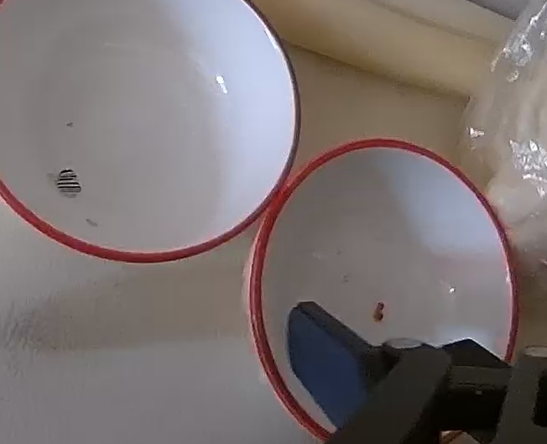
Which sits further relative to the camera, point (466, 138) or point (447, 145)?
point (447, 145)

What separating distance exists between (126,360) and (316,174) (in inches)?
2.93

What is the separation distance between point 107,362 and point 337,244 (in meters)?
0.079

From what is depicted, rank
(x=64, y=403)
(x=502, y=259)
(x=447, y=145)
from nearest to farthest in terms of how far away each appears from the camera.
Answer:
(x=64, y=403) → (x=502, y=259) → (x=447, y=145)

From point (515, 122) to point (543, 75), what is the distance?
1.7 cm

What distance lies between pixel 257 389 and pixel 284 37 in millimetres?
114

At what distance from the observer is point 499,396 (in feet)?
0.294

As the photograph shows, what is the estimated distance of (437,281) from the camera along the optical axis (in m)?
0.202

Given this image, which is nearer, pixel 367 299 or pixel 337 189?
pixel 337 189

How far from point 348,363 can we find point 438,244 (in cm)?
9.2

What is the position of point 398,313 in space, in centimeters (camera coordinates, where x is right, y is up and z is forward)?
(4.2, -3.0, 20.5)

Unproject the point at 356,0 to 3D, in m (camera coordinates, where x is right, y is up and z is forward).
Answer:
(0.030, 0.074, 0.203)

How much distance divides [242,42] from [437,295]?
0.102 m

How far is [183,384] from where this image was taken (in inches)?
7.03

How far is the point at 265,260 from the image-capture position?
6.21 inches

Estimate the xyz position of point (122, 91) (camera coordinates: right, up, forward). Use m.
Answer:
(-0.046, 0.040, 0.185)

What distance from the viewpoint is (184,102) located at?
0.628ft

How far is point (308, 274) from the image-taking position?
0.633 ft

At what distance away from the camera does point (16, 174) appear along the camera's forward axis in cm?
15.1

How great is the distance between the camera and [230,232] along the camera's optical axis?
0.507 feet

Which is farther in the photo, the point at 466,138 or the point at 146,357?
the point at 466,138

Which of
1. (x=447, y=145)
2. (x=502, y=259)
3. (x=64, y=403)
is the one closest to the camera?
(x=64, y=403)

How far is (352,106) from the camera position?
0.219 meters
